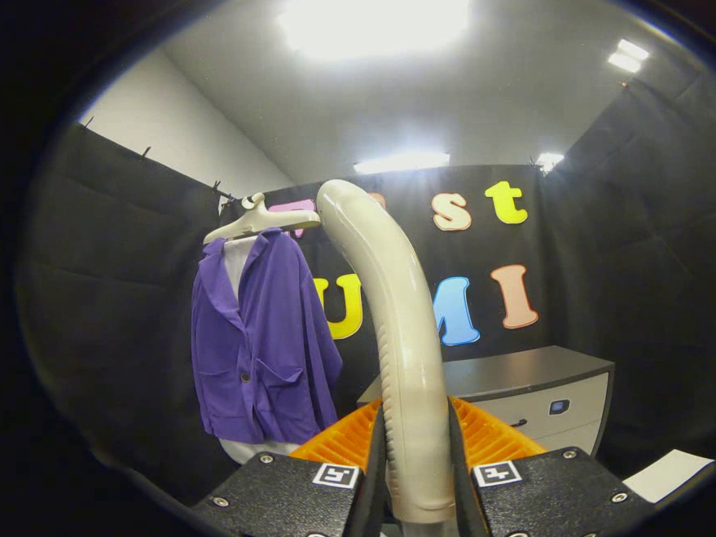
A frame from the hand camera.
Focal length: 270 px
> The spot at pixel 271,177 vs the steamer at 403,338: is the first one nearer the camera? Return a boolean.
False
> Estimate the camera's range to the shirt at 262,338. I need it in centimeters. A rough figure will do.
Roughly 54 cm.
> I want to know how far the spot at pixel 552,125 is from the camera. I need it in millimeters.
Roughly 2007 mm from the viewpoint.
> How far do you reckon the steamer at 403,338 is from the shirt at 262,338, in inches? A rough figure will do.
That's roughly 20 in.
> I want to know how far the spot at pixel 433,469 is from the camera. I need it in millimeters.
The camera is 75 mm from the spot at pixel 433,469.
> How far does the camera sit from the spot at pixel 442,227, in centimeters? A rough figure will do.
That's 114 cm.
